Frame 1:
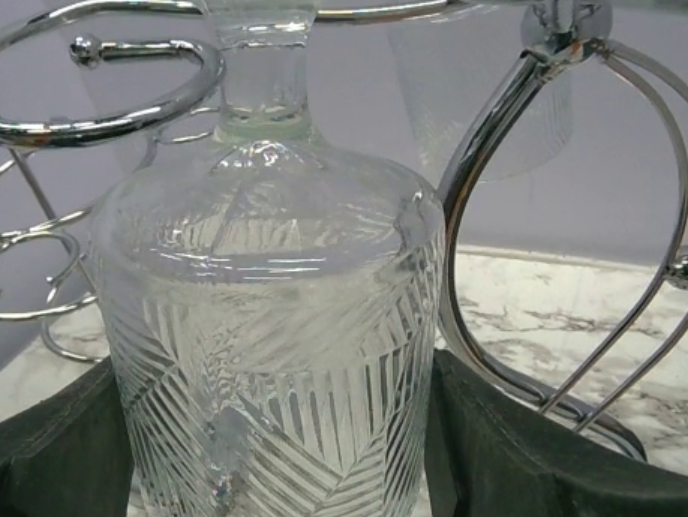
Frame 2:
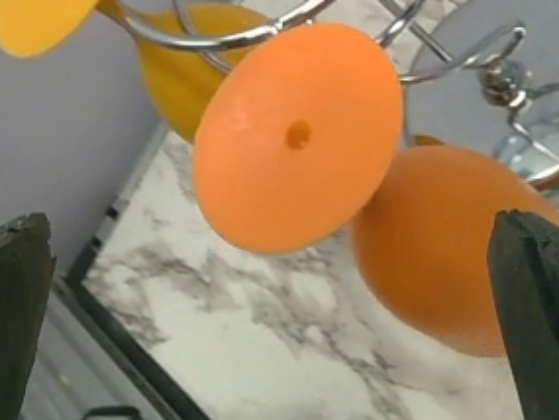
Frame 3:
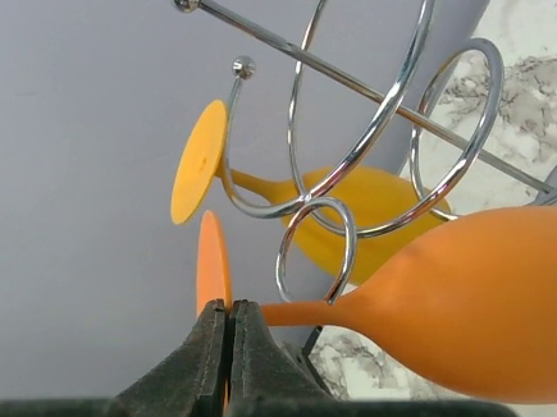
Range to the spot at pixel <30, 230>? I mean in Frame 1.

27.3 cm

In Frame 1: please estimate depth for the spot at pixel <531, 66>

14.7 cm

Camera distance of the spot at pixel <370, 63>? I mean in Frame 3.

58.5 cm

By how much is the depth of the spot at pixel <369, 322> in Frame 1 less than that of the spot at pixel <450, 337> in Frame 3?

4.3 cm

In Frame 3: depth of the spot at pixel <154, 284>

59.1 cm

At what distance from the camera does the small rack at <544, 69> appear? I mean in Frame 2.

43.1 cm

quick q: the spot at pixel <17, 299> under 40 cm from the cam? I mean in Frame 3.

No

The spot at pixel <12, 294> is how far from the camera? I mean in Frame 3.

54.4 cm

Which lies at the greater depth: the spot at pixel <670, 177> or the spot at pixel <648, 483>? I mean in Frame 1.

The spot at pixel <670, 177>

